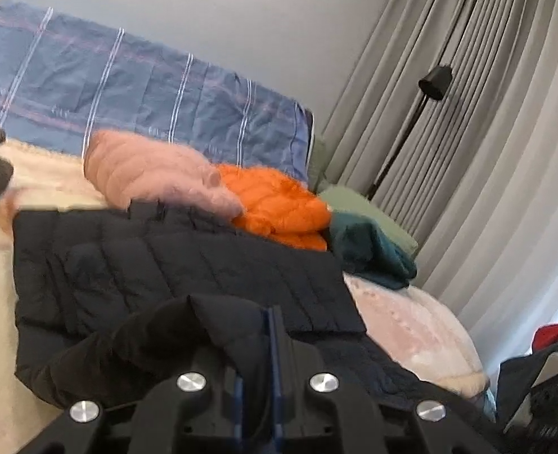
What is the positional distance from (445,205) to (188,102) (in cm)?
121.3

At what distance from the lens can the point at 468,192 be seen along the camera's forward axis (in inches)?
54.50

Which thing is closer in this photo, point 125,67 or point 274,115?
point 125,67

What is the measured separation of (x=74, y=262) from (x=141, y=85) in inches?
43.87

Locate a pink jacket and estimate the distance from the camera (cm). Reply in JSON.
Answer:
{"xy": [152, 173], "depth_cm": 52.7}

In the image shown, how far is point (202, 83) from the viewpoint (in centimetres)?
132.9

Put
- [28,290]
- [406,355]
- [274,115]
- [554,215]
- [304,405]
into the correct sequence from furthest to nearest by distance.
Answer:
1. [274,115]
2. [554,215]
3. [406,355]
4. [28,290]
5. [304,405]

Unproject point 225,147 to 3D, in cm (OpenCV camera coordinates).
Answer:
(-21.4, -32.5, 139.4)

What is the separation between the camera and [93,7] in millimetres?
1034

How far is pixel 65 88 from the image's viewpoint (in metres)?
0.95

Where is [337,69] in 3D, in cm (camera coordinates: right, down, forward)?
(34.2, -88.2, 181.8)

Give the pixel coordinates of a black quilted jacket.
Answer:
(175, 263)

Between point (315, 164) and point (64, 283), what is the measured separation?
1.66 m

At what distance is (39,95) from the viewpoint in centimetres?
88.2

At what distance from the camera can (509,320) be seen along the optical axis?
3.702 ft

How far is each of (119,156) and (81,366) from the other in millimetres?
507

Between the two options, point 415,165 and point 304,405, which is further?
point 415,165

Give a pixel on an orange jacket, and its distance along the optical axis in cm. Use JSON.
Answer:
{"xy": [282, 207], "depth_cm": 70.5}

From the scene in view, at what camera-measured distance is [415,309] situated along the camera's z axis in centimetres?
76.0

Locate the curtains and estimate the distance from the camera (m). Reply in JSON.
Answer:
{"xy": [535, 151], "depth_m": 1.108}

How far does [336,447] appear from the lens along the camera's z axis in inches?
2.42
